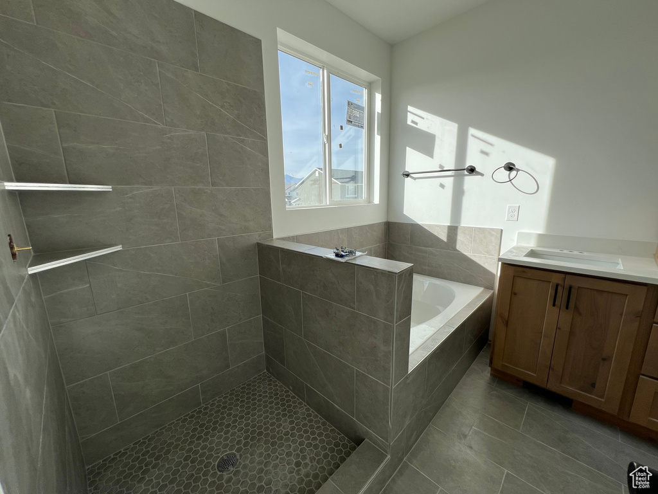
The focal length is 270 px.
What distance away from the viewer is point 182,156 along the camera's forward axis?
147 cm

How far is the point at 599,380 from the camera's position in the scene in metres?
1.50

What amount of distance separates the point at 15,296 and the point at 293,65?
2122mm

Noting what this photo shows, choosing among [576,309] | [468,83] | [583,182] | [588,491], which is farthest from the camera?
[468,83]

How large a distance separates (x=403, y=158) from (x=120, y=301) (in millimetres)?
2564

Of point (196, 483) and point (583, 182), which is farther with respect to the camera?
point (583, 182)

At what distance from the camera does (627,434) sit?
4.90 feet

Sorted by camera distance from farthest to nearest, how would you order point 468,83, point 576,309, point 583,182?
1. point 468,83
2. point 583,182
3. point 576,309

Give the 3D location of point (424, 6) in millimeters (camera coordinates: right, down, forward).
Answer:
(740, -1866, 2086)

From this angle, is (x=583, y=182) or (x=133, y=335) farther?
(x=583, y=182)

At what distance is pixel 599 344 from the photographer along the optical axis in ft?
4.86

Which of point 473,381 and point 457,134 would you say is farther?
point 457,134

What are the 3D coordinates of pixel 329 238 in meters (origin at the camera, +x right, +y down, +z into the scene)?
(0.00, -0.08, 2.34)

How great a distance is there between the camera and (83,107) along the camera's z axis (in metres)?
1.18

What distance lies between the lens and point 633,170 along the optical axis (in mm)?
1697

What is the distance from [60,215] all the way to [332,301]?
4.22 ft

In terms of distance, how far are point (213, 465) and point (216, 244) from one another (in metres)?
1.16

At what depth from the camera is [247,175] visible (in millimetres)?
1746

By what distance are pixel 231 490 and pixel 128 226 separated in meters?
1.34

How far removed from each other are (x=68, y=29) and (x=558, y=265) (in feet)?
8.72

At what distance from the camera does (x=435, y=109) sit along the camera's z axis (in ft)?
8.03

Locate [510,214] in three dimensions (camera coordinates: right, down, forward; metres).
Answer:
(1.47, -0.26, 2.18)

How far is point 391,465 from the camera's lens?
1309mm
